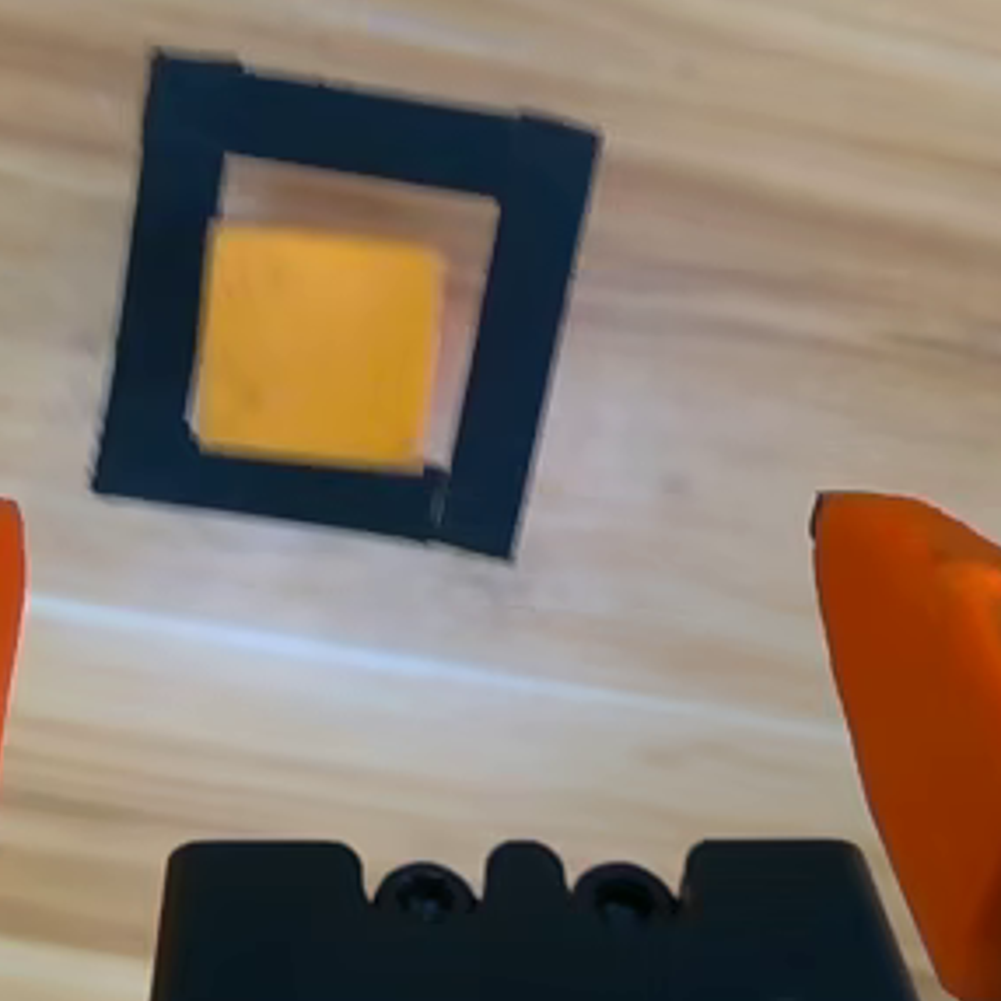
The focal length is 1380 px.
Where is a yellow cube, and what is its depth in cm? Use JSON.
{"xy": [316, 348], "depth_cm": 23.9}
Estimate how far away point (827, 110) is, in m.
0.308
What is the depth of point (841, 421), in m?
0.322
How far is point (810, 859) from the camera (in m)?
0.082
